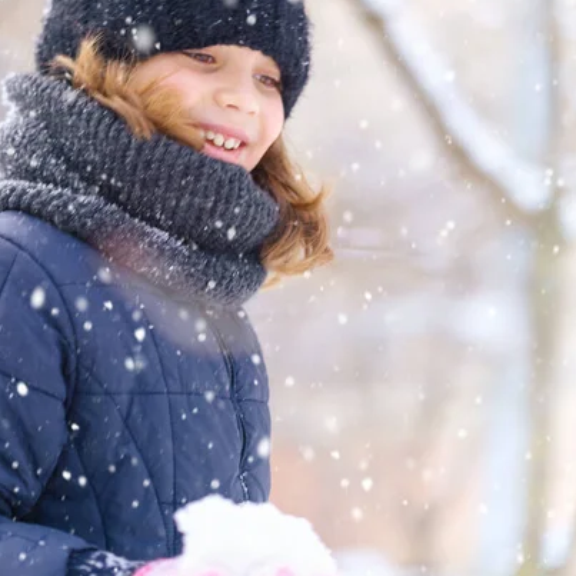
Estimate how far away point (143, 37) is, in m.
2.453
